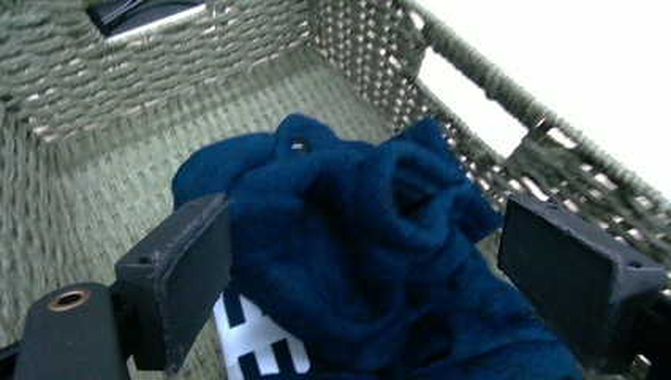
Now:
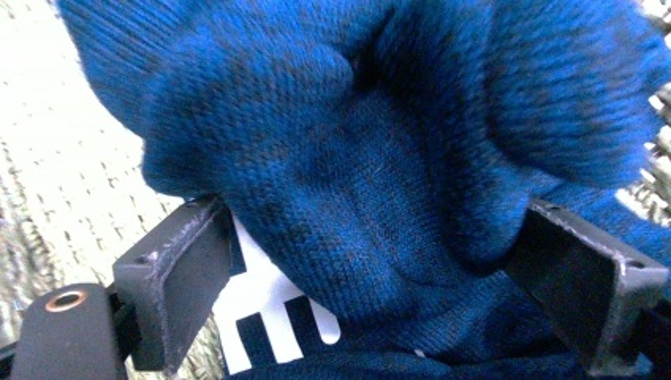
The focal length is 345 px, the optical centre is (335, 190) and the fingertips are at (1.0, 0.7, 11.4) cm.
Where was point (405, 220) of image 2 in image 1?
[341, 282]
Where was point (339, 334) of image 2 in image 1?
[308, 366]
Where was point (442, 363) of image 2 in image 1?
[378, 375]
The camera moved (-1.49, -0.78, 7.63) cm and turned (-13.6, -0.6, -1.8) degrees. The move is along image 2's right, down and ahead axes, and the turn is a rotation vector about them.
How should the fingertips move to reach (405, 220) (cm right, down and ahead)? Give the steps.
Match in image 1: (341, 282)
Lens distortion: small
With the camera's turn undone = (341, 282) rotated by (13.6, 0.6, 1.8) degrees = (343, 198)
Shift in x = 343 - 405 = -62 px
Pixels from centre = 343 - 335 = 8 px
Depth = (focal length * move right - pixels from centre * move ahead) / shift = (345 * (-1.49) - 8 * 7.63) / (-62) = (-514.05 - 61.04) / (-62) = -575.09 / (-62) = 9.3 cm
Right of the camera = (x - centre x) * depth / focal length = (405 - 335) * 9.3 / 345 = 1.9 cm
Down from the camera = (y - centre y) * depth / focal length = (220 - 190) * 9.3 / 345 = 0.8 cm
From the fingertips = (right, down, depth) - fingertips = (1.9, 0.8, 9.3) - (1.0, 0.7, 11.4) = (0.9, 0.1, -2.1) cm
Between the fingers? yes
